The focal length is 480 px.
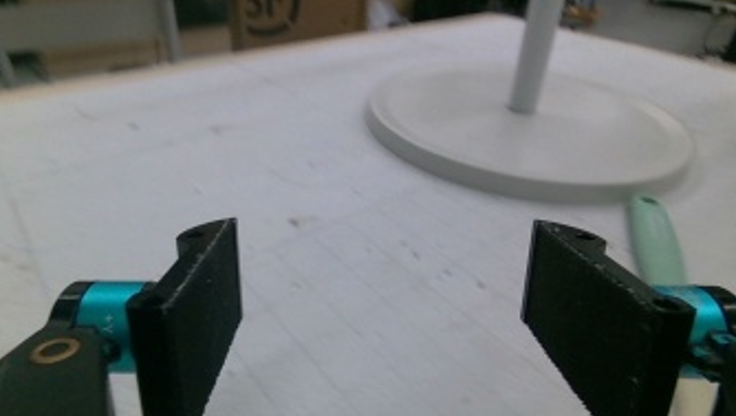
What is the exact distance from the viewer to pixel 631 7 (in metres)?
4.32

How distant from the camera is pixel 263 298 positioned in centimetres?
18.0

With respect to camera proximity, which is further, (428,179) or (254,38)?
(254,38)

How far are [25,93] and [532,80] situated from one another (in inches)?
14.19

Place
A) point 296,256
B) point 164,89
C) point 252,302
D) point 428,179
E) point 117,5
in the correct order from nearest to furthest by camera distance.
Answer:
point 252,302
point 296,256
point 428,179
point 164,89
point 117,5

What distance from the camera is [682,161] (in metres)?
0.28

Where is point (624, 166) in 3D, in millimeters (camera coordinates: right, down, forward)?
(139, -22, 270)

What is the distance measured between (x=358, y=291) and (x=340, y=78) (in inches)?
10.32

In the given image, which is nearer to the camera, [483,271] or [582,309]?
[582,309]

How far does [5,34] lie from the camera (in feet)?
4.79

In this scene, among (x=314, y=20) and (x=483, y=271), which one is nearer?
(x=483, y=271)

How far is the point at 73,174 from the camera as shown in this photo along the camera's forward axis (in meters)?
0.25

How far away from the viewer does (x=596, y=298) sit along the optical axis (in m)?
0.08

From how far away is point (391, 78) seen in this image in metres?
0.37

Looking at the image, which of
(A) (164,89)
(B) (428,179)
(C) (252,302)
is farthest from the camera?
(A) (164,89)

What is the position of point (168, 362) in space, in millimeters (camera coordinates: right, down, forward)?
(-29, 22, 67)

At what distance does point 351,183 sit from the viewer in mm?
258

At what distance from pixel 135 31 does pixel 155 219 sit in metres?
1.86

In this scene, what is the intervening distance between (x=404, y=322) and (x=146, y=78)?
320 millimetres

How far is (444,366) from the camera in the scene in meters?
0.16

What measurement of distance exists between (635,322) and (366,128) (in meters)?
0.26

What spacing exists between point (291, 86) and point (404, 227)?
0.20 m

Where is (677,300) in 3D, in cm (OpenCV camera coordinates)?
(4.4, 1.3, 7.1)
